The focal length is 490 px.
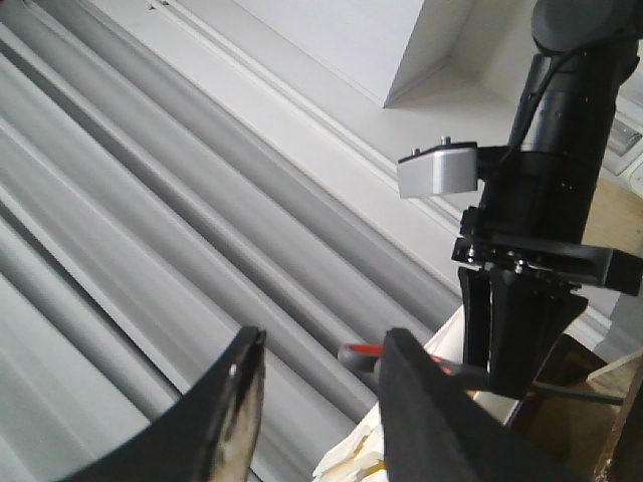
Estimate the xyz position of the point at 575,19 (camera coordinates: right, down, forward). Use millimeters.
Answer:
(151, -120, 298)

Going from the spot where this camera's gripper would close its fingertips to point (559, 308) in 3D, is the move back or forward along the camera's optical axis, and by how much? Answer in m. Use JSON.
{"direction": "forward", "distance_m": 0.164}

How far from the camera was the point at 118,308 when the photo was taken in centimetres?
90.9

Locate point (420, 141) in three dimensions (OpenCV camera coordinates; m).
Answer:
(0.269, -0.219, 1.356)

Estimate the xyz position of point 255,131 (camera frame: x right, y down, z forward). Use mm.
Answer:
(-175, -238, 1309)

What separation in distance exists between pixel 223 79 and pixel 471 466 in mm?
1415

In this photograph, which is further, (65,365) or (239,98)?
(239,98)

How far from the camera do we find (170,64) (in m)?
1.393

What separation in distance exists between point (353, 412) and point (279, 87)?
2.882 ft

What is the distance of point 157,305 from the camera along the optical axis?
3.121 ft

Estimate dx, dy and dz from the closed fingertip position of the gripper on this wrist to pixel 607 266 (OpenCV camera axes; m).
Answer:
(0.140, -0.011, 0.129)

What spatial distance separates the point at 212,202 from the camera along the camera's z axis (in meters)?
1.159

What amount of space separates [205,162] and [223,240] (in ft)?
0.756

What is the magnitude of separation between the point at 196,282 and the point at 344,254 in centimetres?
34.2

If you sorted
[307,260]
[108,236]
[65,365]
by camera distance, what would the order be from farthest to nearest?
[307,260] > [108,236] > [65,365]

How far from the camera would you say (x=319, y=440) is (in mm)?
844

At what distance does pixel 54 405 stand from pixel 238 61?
38.80 inches

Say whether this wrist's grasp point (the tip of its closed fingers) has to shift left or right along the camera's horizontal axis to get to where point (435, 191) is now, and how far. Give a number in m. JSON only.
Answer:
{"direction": "right", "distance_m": 0.063}

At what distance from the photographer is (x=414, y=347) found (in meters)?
0.102

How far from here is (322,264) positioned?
3.624 feet

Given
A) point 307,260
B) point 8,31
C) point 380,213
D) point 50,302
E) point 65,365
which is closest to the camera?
point 65,365

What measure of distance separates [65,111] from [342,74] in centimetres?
73.4

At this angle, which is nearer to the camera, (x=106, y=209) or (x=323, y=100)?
(x=106, y=209)

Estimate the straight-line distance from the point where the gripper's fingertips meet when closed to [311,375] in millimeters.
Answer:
848

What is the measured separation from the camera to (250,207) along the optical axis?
1.164 m

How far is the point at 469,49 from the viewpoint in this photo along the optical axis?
1.447m
